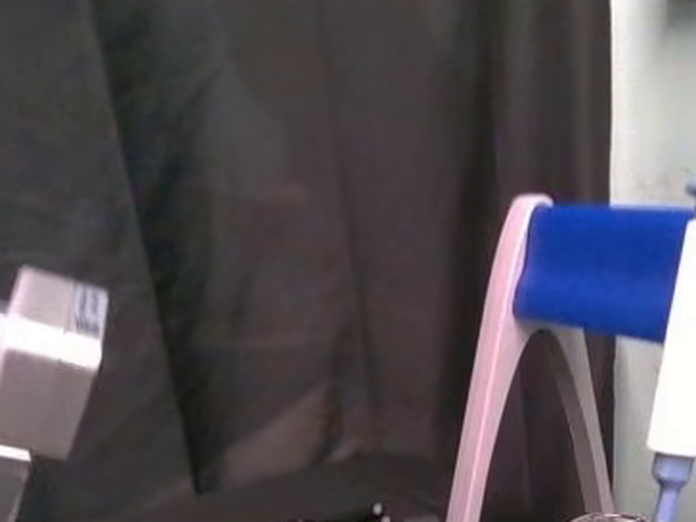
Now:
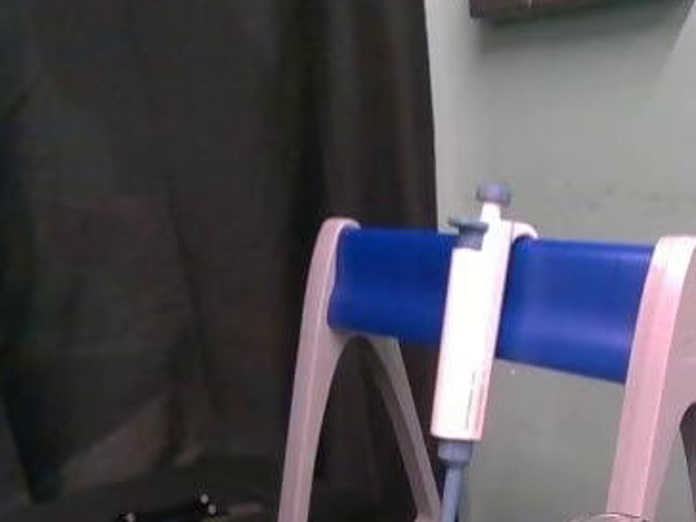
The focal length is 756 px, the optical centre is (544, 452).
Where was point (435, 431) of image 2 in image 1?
[648, 443]
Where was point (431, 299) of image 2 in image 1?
[643, 286]
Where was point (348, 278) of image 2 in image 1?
[542, 261]
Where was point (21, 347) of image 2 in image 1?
[193, 335]
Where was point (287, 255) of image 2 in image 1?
[453, 246]
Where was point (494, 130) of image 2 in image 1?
[678, 112]
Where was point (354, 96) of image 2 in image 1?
[531, 77]
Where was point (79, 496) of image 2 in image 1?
[238, 489]
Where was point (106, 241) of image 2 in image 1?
[277, 229]
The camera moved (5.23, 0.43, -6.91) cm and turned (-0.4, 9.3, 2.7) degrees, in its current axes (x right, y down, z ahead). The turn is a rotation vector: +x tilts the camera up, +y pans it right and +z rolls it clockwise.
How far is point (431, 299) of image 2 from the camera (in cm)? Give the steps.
Same point in image 1: (643, 286)
Lens distortion: small
Without the rotation = (643, 286) rotated by (0.4, -9.3, -2.7) degrees = (512, 280)
Shift in x = 512 - 431 = 81 px
Pixels from centre = 512 - 544 = -32 px
Depth = (focal length · move right - pixels from centre · move ahead) / shift = (756 · 5.23 - (-32) · (-6.91)) / 81 = (3953.88 - 221.12) / 81 = 3732.76 / 81 = 46.1 cm
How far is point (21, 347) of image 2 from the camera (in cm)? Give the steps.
Same point in image 1: (193, 335)
Lens distortion: small
Without the rotation = (193, 335) rotated by (0.4, -9.3, -2.7) degrees = (24, 339)
Shift in y = 339 - 347 = -8 px, too small to triangulate
Estimated depth ≈ 68.9 cm
